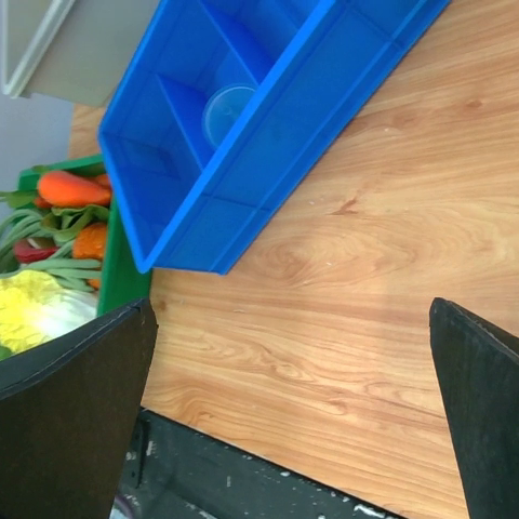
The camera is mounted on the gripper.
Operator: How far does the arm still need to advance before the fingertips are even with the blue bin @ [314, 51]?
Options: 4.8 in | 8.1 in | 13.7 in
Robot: 8.1 in
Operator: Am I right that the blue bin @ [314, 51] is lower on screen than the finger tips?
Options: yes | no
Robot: no
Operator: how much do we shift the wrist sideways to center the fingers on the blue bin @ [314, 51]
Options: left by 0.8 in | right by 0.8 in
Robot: right by 0.8 in
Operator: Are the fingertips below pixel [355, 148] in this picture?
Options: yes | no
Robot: yes
